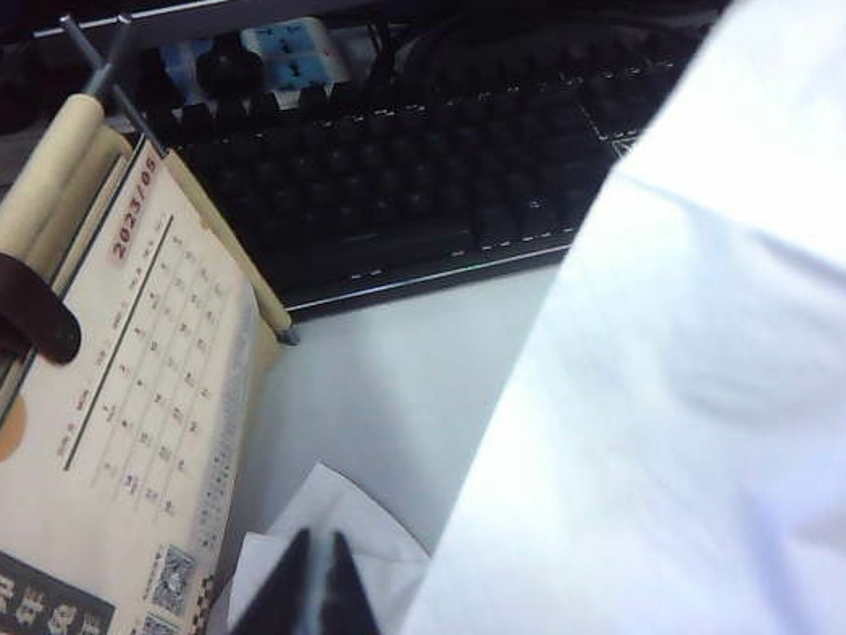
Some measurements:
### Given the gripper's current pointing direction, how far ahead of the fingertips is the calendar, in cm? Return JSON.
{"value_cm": 8.2}

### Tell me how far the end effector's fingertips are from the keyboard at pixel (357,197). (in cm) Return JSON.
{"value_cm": 29.4}

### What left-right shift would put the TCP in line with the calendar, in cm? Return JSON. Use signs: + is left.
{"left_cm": 7.9}

